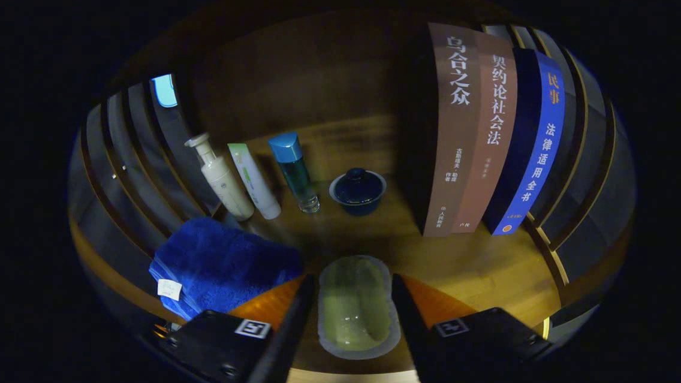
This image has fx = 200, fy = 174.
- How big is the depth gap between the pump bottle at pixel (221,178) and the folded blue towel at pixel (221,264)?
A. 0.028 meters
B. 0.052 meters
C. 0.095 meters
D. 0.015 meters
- C
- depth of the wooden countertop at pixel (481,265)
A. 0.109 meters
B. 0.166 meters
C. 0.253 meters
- B
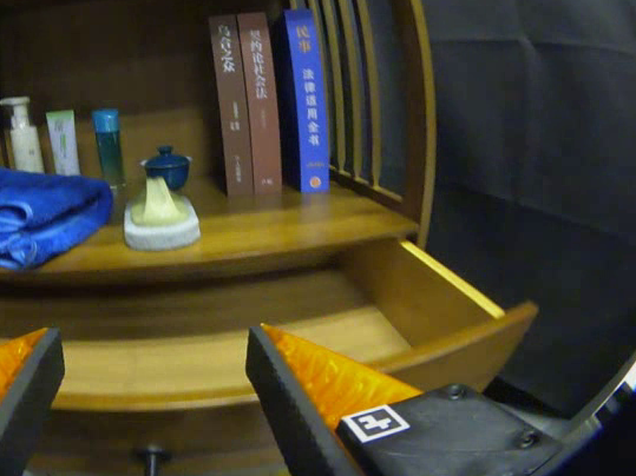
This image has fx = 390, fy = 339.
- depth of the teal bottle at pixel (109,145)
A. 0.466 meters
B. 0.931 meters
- A
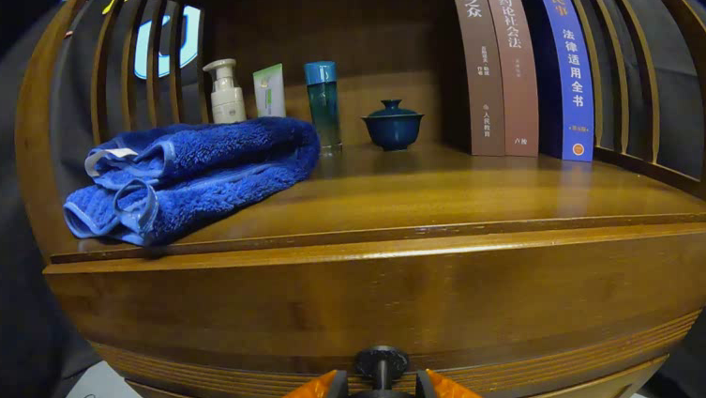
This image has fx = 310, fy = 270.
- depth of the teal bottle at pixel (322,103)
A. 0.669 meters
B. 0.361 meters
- B
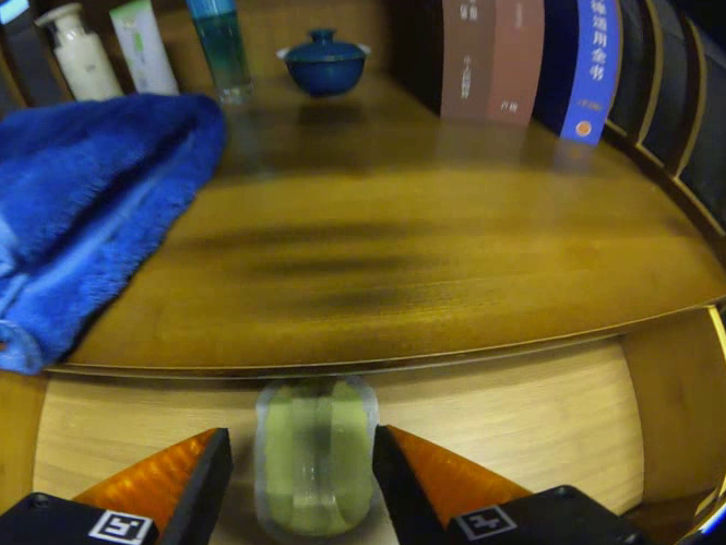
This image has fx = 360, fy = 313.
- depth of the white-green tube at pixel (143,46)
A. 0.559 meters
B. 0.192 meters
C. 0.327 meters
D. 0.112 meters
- B
